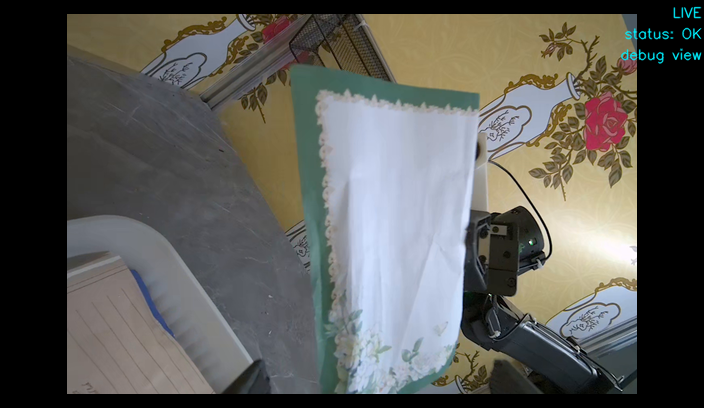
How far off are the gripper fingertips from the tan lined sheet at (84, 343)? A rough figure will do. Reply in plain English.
Straight-line range from the fingertips to the tan lined sheet at (84, 343): 286 millimeters.
